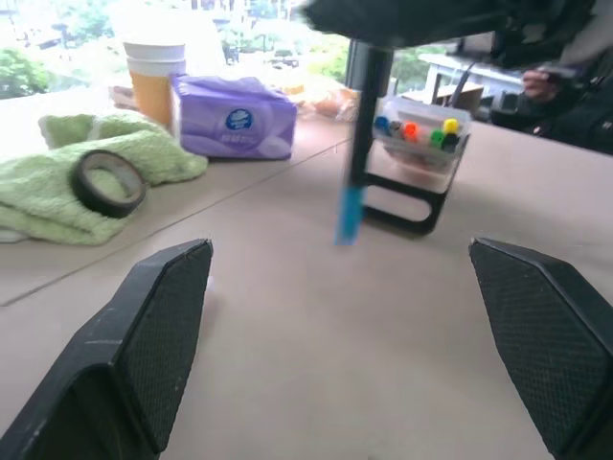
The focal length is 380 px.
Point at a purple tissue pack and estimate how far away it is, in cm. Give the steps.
Location: (224, 119)
Edges: (174, 115), (295, 120)
Apparent size = √((295 - 174)² + (120 - 115)²) = 121 px
True size ≈ 11.6 cm
Distance = focal length × true size / apparent size = 380 × 11.6 / 121 = 36.4 cm
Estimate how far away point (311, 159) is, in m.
0.415
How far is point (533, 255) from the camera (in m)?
0.080
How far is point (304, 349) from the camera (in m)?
0.198
